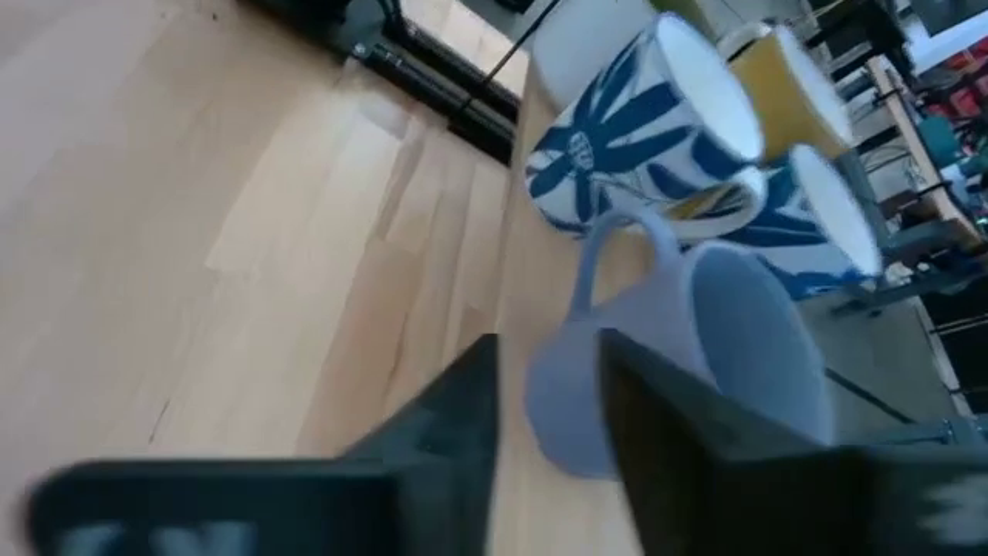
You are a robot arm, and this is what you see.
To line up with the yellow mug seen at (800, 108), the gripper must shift right.
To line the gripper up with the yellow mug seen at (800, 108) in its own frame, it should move 17.8 cm right and 4.4 cm up.
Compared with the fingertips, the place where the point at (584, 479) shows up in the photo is lower.
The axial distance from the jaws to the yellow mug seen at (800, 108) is 22.5 cm.
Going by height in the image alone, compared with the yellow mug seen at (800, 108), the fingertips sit lower.
